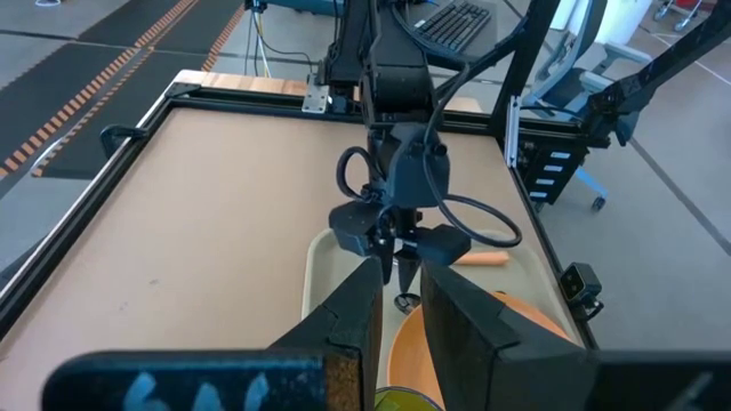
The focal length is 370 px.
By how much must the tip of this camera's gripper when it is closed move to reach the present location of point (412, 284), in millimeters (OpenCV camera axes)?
(54, 91, 428)

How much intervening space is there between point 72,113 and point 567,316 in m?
2.639

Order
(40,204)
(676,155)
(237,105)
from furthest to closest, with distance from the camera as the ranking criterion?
(676,155)
(40,204)
(237,105)

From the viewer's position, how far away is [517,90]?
824 mm

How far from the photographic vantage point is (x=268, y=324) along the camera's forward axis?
48.5 centimetres

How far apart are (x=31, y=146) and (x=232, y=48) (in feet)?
5.030

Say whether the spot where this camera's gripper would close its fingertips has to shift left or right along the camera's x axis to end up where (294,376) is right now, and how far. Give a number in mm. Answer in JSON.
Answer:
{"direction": "left", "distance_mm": 17}

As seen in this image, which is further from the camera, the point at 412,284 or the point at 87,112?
the point at 87,112

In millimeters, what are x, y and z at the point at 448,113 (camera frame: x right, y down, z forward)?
(200, -239, 928)

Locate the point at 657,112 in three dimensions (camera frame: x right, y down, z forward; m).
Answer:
(2.465, -0.824, 3.122)

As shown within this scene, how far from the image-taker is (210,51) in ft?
9.292

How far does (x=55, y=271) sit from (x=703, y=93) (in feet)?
15.936

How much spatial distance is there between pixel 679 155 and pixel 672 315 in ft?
5.184

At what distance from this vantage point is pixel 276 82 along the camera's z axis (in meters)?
0.958

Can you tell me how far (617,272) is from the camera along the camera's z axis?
1.838 meters

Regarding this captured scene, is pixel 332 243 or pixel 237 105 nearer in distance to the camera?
pixel 332 243

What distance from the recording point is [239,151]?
0.738 meters

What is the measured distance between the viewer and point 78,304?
0.475 metres

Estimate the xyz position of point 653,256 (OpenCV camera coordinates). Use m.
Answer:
(1.515, 0.252, 1.943)

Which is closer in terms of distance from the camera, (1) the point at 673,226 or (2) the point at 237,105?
(2) the point at 237,105

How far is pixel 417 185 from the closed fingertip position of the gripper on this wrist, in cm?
24.9

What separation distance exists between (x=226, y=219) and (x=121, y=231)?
15.5cm

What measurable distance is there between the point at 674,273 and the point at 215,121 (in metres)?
2.245

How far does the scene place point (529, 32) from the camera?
0.734 m

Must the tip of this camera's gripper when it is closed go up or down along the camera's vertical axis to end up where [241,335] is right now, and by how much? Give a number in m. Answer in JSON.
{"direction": "down", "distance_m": 0.142}

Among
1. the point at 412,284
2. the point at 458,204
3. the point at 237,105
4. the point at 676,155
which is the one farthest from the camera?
the point at 676,155

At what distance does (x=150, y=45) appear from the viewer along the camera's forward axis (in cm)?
279.5
